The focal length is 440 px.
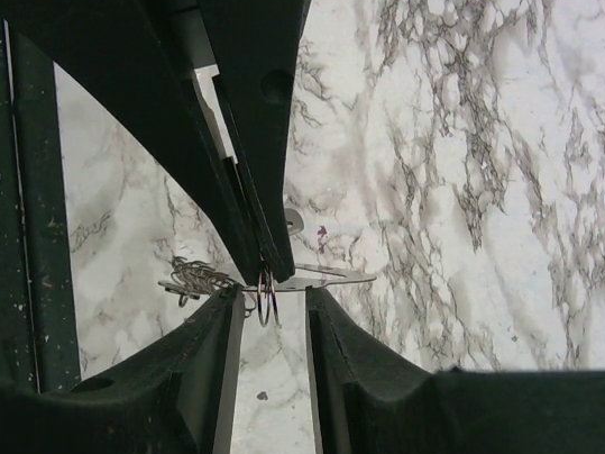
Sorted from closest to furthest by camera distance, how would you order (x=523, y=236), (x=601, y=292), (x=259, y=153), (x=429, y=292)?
(x=259, y=153), (x=429, y=292), (x=523, y=236), (x=601, y=292)

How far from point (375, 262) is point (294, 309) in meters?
0.090

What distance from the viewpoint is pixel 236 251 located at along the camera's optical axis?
14.3 cm

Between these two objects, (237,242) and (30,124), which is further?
(30,124)

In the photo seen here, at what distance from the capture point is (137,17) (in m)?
0.075

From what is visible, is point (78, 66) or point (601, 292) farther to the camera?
point (601, 292)

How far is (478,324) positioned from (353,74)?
0.279 m

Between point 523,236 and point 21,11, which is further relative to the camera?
point 523,236

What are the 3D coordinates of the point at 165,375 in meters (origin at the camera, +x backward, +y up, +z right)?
(-0.074, -0.025, -0.023)

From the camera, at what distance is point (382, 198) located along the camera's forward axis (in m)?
0.423

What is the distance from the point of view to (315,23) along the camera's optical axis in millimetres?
411

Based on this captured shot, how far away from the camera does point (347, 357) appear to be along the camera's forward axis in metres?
0.083

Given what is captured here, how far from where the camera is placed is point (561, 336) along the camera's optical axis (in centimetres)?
48.8

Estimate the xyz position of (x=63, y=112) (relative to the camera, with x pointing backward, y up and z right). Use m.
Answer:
(-0.334, 0.088, -0.185)

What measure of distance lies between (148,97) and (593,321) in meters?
0.569

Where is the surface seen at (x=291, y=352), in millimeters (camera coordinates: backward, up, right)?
(-383, -110, -10)

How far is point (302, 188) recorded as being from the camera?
15.59 inches

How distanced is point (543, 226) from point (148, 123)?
1.617 ft

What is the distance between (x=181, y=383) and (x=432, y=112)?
1.413 ft

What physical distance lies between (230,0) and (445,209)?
15.71 inches

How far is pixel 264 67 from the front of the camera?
96mm

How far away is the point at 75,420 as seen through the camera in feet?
0.136

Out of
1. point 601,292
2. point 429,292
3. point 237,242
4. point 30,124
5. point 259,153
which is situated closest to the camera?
point 259,153
